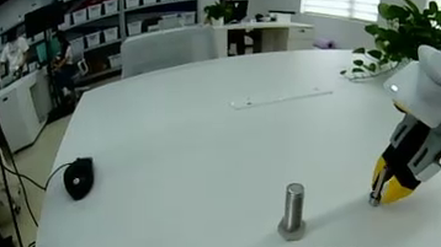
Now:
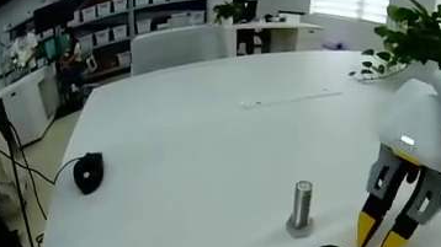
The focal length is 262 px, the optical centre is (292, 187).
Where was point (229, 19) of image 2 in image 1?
[220, 19]
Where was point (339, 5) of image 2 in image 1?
[330, 4]
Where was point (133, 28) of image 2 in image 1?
[124, 30]
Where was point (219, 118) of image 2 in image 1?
[209, 120]
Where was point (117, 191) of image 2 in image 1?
[109, 195]
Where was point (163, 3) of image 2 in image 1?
[153, 4]
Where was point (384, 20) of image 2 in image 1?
[375, 18]
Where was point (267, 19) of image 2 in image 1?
[258, 18]
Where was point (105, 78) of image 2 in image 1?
[96, 80]
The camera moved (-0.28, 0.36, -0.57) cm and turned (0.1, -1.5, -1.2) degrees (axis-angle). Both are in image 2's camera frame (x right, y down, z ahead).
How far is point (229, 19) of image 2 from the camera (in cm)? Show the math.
Match in image 1: (220, 19)
Lens distortion: too large to triangulate
Estimated depth ≈ 248.4 cm
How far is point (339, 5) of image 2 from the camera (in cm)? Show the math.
Match in image 1: (330, 4)
Lens distortion: too large to triangulate
Estimated depth ≈ 312.7 cm
